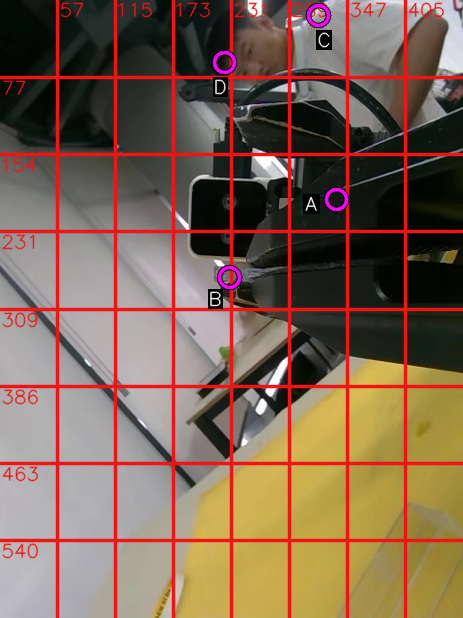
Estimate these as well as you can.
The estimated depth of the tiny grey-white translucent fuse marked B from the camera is 0.11 m.
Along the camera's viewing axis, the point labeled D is 1.02 m out.
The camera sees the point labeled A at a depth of 0.06 m.
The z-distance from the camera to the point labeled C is 0.95 m.
